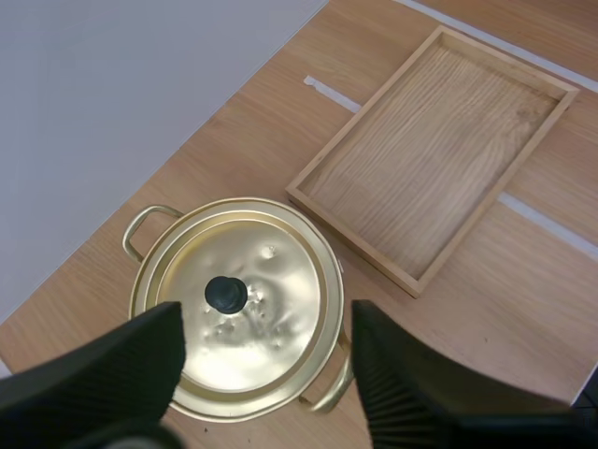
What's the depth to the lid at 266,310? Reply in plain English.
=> That's 27.3 centimeters.
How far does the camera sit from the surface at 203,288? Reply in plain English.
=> I'd estimate 28.6 centimeters.
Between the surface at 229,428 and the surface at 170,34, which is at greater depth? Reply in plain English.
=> The surface at 170,34 is the more distant one.
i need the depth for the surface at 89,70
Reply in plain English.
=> Depth: 38.9 centimeters.
